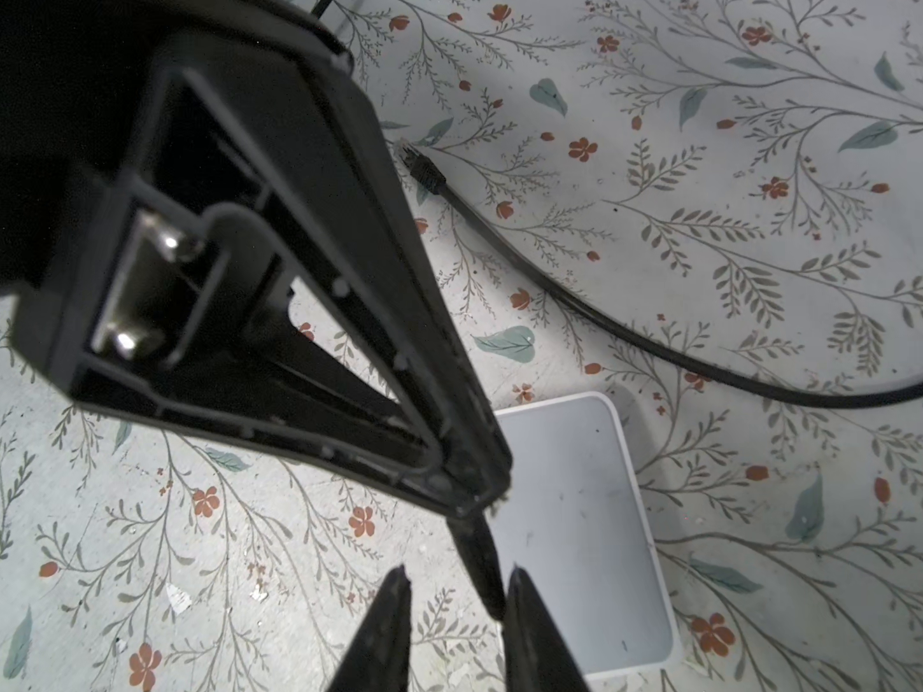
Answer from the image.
### Does forward motion of 0.42 metres put the gripper's fingertips on the near side of the point level with the small black plug located at (426, 171)? Yes or no?
No

### As pictured, are the gripper fingers to the left or the right of the white switch located at (583, 536)?
Left

### would moving the gripper left put more distance between it and the small black plug located at (426, 171)? Yes or no?
No

### Depth from the camera, the small black plug located at (426, 171) as reference: is the white switch located at (583, 536) farther or closer?
Closer

### Should the gripper move down or up in the image to stay away from the small black plug located at (426, 171)?
Down

### Starting at the small black plug located at (426, 171) in the picture, would you move down or up to reach the white switch located at (583, 536)?
Down

